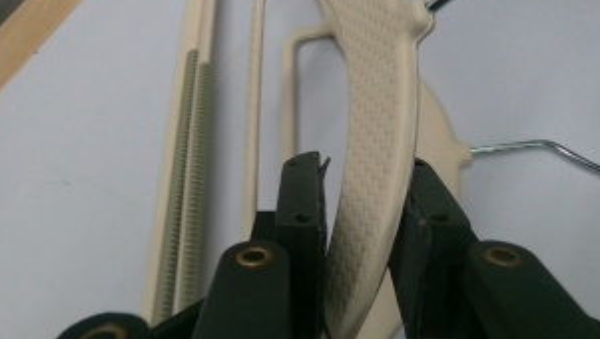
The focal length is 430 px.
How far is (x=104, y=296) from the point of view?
186 mm

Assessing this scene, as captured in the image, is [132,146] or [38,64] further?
[38,64]

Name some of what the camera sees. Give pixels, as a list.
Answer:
- cream plastic hanger [371,74]

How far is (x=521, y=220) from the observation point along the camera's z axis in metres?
0.149

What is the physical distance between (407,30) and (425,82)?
0.110 meters

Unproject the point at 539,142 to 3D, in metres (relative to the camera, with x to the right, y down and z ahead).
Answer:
(0.088, -0.010, 0.157)

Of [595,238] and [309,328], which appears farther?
[595,238]

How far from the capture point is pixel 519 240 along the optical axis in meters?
0.147

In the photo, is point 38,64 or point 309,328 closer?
point 309,328

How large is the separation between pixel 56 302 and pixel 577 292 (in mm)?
204

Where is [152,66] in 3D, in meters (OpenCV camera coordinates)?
(-0.080, -0.056, 0.236)

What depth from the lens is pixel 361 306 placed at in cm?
8.3

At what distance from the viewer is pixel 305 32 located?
0.695 feet

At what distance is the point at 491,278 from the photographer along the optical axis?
0.061 metres

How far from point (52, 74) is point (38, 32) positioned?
83 mm

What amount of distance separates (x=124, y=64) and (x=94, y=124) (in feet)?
0.127

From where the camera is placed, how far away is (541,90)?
166 millimetres

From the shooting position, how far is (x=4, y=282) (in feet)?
0.674
